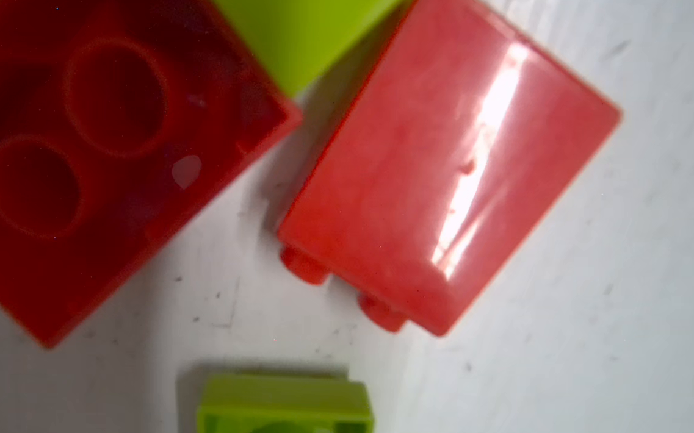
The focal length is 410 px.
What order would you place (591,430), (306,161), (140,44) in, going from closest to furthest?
(140,44), (306,161), (591,430)

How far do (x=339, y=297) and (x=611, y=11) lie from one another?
61 millimetres

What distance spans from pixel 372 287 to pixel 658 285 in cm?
5.9

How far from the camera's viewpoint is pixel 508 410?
9.3 cm

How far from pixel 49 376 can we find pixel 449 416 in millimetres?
87

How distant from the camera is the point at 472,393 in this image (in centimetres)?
9.1

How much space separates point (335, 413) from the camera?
7.2 centimetres

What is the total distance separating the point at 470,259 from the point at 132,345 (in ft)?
0.218

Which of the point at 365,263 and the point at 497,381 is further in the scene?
the point at 497,381

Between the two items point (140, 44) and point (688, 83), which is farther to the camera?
point (688, 83)

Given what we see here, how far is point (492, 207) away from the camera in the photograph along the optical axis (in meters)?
0.063

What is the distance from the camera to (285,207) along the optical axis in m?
0.073

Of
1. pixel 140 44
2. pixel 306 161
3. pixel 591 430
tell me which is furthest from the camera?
pixel 591 430

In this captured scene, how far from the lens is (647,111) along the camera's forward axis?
78mm

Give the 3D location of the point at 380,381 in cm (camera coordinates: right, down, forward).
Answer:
(0.6, 3.3, 8.7)

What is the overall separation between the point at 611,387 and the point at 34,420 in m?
0.125

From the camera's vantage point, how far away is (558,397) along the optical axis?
9.3 centimetres

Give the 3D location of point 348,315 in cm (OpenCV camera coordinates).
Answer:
(0.0, 1.9, 8.2)

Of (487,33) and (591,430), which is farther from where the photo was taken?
(591,430)

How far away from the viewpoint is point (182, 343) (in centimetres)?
8.0

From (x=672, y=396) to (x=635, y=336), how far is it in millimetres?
17

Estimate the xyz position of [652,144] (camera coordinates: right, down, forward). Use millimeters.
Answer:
(50, -11, 80)

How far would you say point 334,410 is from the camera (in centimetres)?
7.2
